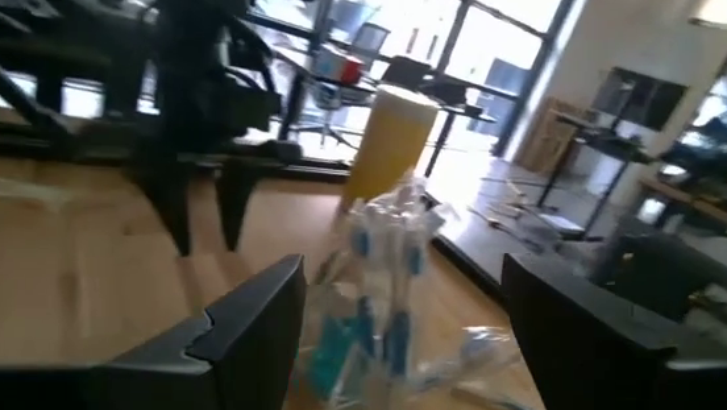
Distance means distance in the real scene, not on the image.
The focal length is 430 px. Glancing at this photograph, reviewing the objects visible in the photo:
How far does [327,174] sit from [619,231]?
262.9 centimetres

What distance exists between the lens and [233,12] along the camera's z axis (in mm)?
321

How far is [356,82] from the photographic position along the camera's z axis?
8.236ft

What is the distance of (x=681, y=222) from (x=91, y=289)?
359.8 centimetres

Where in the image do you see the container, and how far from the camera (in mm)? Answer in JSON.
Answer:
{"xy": [382, 286], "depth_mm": 293}

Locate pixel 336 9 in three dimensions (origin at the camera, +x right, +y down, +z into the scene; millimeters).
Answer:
(-235, -1701, 3680)

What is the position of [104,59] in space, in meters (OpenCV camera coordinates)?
(-0.512, -0.287, 0.840)

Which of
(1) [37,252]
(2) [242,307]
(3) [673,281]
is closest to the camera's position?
(2) [242,307]

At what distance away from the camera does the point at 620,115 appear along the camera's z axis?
3.082 meters

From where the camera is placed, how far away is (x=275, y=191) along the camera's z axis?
700 millimetres

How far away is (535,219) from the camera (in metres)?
3.614

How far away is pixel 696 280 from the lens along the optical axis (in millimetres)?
2277

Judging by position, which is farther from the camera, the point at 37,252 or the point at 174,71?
the point at 37,252

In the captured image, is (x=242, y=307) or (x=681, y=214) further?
(x=681, y=214)

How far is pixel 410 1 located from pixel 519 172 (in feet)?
6.912

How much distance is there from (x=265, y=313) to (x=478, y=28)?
470.2cm

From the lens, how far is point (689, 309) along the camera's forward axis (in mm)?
2348

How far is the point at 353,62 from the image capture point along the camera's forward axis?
240.2 cm
